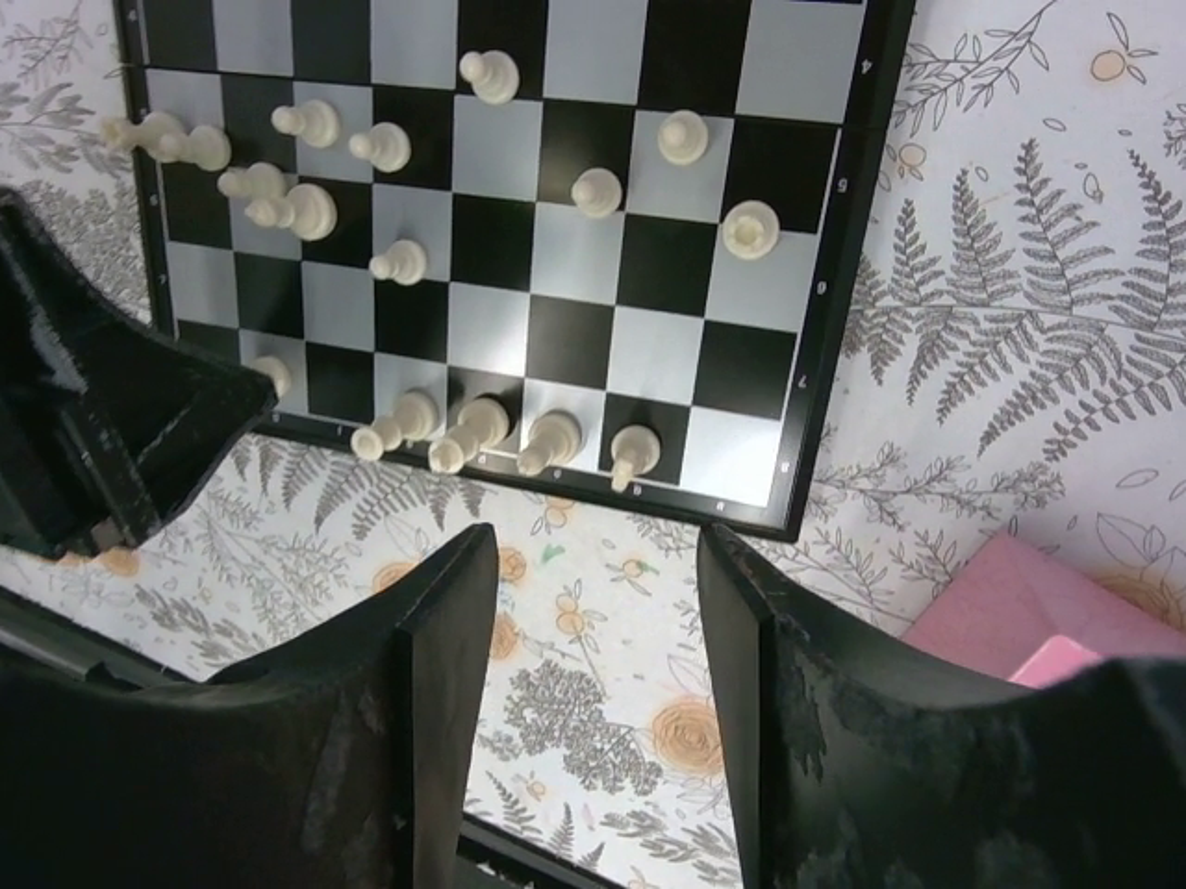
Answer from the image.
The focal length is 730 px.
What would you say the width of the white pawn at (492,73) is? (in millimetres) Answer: About 20 mm
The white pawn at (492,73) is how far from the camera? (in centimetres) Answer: About 22.7 cm
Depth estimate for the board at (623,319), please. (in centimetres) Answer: About 25.7 cm
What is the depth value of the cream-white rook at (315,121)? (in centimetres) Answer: About 25.2 cm
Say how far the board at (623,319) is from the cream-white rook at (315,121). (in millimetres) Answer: About 128 mm
